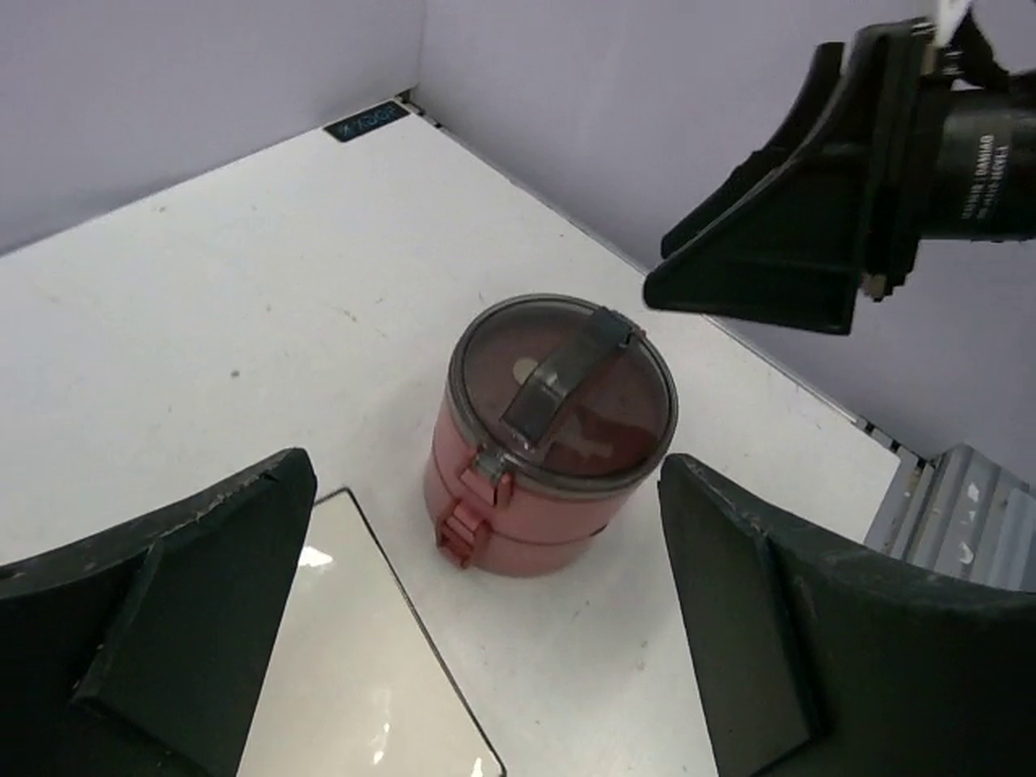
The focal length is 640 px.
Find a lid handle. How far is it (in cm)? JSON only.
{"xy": [602, 339], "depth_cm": 37.4}
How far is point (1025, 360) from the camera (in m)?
0.56
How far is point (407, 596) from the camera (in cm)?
43.4
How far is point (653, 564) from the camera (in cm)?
49.7
